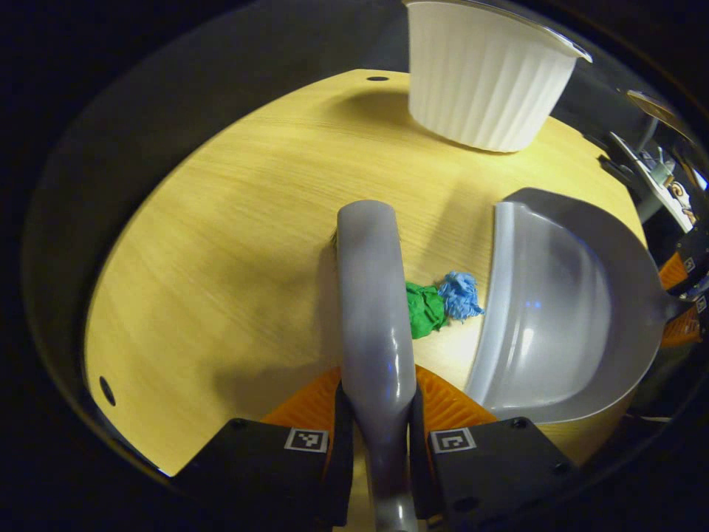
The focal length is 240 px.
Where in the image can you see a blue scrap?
(461, 294)

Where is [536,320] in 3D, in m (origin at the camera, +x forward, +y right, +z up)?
(0.146, 0.148, -0.051)

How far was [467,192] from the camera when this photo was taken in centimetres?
20.2

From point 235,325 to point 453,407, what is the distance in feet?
0.54

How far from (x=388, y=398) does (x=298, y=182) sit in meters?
0.21

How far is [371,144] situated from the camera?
234mm

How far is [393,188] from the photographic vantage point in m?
0.21

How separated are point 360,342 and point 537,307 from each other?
0.16 metres

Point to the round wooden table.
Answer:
(238,222)

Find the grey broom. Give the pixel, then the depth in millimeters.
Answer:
(372,295), 108 millimeters

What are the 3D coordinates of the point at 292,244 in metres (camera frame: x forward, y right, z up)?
(0.189, -0.051, 0.020)

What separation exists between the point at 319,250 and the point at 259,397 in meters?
0.14

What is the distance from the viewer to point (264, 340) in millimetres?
164

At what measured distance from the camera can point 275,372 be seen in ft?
0.51

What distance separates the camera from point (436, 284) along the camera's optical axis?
0.17 meters

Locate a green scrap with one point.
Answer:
(425, 309)

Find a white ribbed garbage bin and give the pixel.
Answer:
(485,78)

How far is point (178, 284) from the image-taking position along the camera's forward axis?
18.2cm

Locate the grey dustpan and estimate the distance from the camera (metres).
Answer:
(563, 309), 0.146 metres

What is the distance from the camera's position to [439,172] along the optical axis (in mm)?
213

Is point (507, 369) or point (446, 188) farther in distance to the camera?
point (446, 188)
